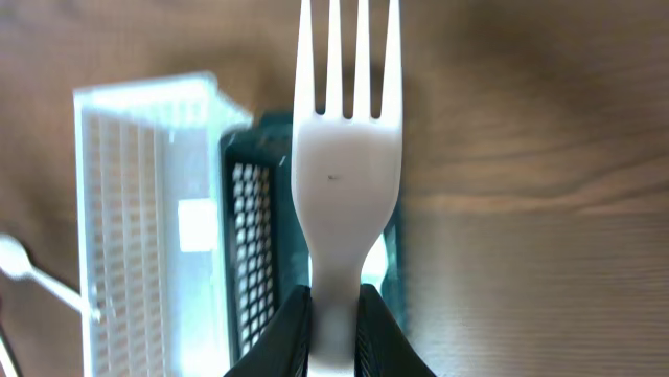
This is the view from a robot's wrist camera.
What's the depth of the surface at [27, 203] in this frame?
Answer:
Maybe 15.1 inches.
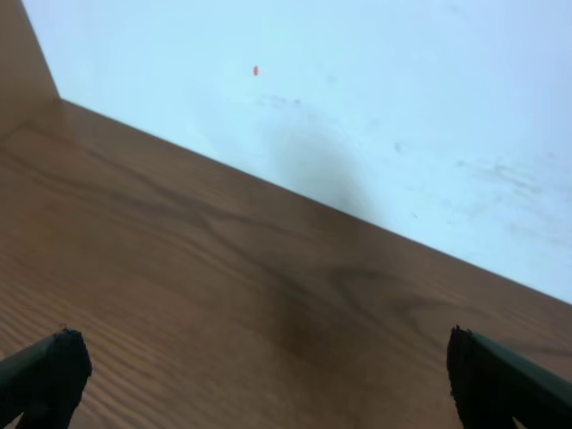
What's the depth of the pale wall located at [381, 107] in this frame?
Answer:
Maybe 15.9 inches.
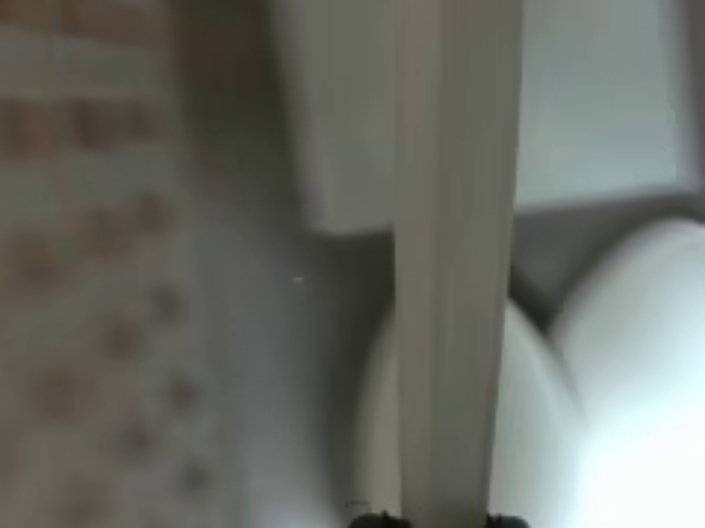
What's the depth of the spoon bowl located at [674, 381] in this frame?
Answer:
Maybe 6.0 inches.
